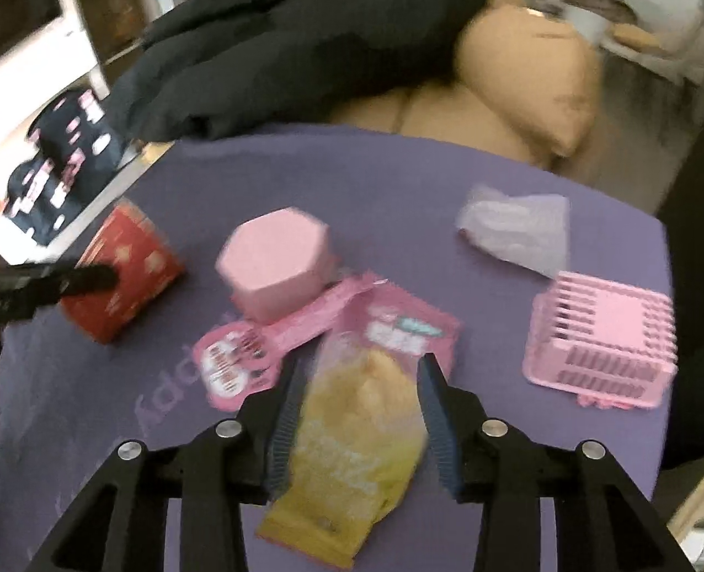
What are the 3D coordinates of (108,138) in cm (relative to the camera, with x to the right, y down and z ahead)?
(-116.8, -69.4, 120.5)

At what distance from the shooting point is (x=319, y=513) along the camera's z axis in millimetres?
108

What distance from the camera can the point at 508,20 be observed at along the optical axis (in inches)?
12.22

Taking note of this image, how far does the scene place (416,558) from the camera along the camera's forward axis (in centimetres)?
10.9

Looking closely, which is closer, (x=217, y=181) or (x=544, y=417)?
(x=544, y=417)

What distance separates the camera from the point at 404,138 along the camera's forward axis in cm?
28.8

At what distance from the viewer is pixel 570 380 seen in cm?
13.5

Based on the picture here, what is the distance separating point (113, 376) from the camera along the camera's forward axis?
0.184 m

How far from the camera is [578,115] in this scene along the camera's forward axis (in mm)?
253

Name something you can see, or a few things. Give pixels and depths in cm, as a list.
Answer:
- black jacket [304, 30]: 33.2 cm
- pink hexagonal cup [277, 261]: 17.9 cm
- purple cloth [415, 173]: 25.8 cm
- pink lid-shaped wrapper [244, 355]: 16.4 cm
- pink slatted basket [602, 338]: 12.1 cm

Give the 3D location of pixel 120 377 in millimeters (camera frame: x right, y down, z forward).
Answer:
(-154, 61, 183)

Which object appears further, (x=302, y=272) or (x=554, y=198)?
(x=554, y=198)

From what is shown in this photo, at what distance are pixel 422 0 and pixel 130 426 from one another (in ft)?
1.851

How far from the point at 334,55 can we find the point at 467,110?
173 mm

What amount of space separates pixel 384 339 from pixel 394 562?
104 millimetres

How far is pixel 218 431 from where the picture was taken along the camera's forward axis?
0.074m

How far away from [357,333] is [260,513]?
0.328ft

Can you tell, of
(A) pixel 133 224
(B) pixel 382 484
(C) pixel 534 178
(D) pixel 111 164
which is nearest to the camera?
(B) pixel 382 484
